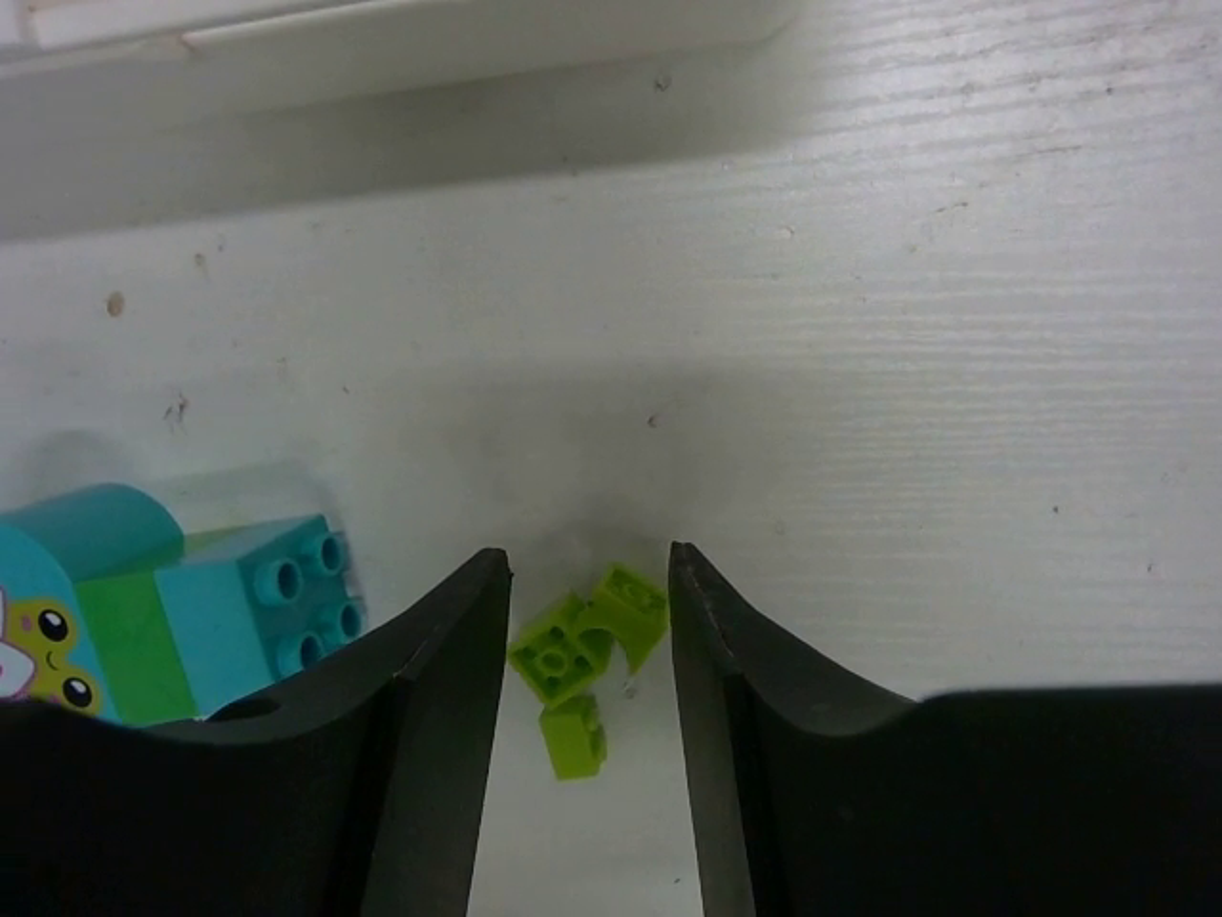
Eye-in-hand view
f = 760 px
To carry the green brick located at (121, 606) over to the small yellow-green lego cube located at (575, 736), should the arm head toward the left side of the frame? no
To get the green brick located at (121, 606) sliding toward the small yellow-green lego cube located at (575, 736), which side of it do I hit, right or left, camera view? left
